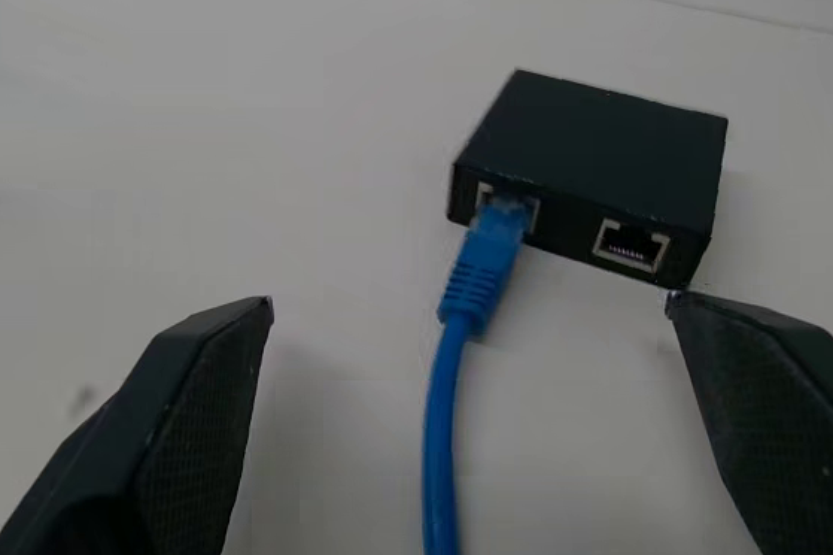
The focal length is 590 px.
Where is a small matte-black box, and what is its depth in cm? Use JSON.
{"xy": [616, 170], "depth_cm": 13.4}
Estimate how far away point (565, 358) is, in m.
0.119
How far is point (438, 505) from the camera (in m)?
0.097
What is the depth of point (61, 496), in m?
0.057
